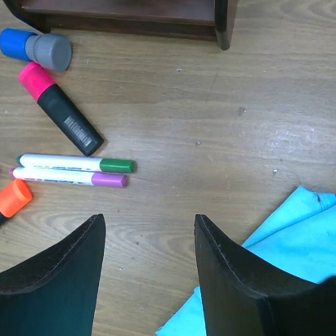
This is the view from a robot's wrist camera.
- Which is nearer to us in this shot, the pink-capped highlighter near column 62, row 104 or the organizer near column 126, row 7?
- The organizer.
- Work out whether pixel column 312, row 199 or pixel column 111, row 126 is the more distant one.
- Pixel column 111, row 126.
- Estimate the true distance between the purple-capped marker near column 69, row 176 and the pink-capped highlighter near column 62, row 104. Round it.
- 3 inches.
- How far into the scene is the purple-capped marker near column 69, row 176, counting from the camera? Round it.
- 12 inches.
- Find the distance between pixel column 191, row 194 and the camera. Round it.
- 11 inches.
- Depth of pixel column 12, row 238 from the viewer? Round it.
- 13 inches.
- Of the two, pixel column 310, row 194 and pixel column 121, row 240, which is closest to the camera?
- Pixel column 310, row 194.
